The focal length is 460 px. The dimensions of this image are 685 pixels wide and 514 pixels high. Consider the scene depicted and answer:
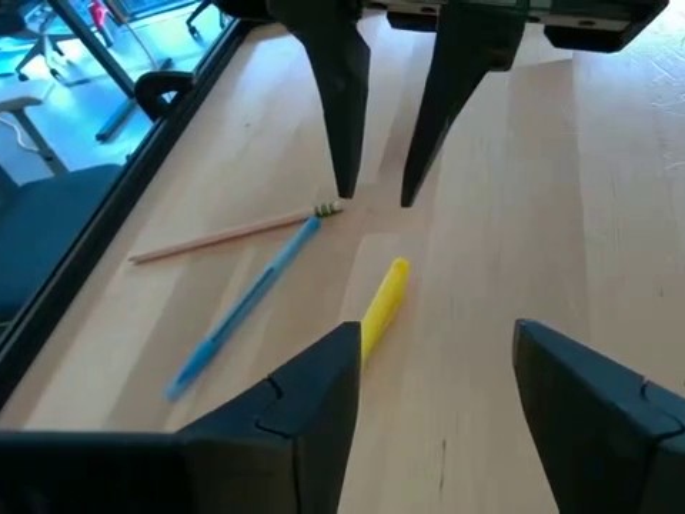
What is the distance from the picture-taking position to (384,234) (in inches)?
12.35

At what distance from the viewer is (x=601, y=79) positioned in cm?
33.0

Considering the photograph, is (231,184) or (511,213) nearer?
(511,213)

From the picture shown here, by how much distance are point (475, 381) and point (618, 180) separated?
0.513 feet

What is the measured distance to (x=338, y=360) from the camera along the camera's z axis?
83 millimetres

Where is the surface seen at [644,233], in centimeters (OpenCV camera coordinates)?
(16.8, -1.3, 24.2)

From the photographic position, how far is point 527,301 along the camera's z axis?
0.244 m

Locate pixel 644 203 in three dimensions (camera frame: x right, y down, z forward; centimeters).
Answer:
(17.6, -3.1, 25.4)

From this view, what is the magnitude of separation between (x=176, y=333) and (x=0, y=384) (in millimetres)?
138

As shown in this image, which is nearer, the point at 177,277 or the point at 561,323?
the point at 561,323

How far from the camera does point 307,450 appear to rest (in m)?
0.065

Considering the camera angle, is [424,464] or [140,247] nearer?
[424,464]

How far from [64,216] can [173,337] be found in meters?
1.147

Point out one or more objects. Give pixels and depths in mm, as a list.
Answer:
- highlighter [384,303]: 264 mm
- blue pen [249,310]: 315 mm
- wooden pencil [214,239]: 375 mm

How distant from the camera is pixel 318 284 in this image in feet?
1.008

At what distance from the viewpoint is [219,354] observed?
0.301 m

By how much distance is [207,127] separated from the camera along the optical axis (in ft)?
1.645

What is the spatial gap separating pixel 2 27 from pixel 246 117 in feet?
14.276
